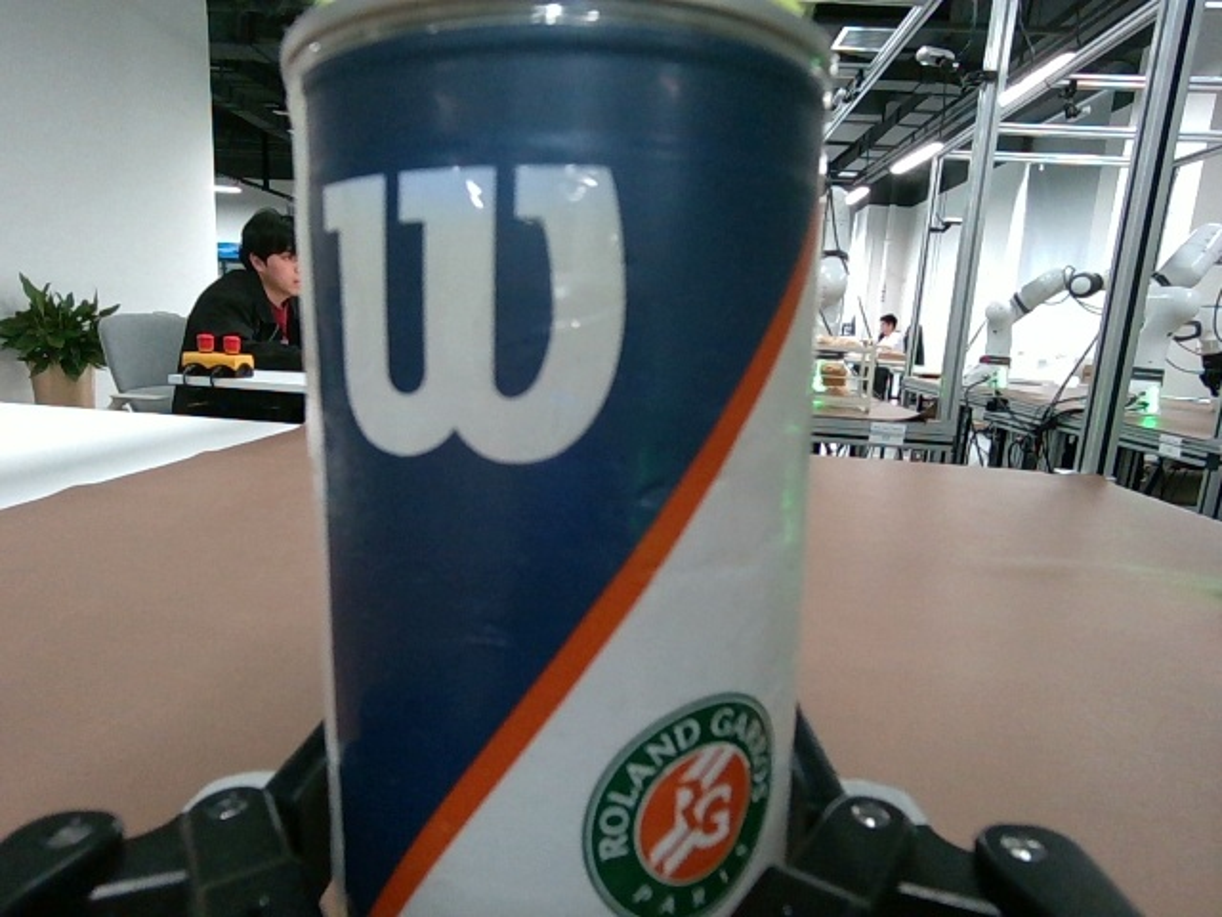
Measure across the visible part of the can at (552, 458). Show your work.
Physical size ~ 6.4 cm
Edge pixels: (314, 458), (808, 458)
Size in pixels = 808 - 314 = 494 px
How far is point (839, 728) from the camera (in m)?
0.345
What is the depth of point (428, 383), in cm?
8.2
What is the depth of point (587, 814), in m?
0.088
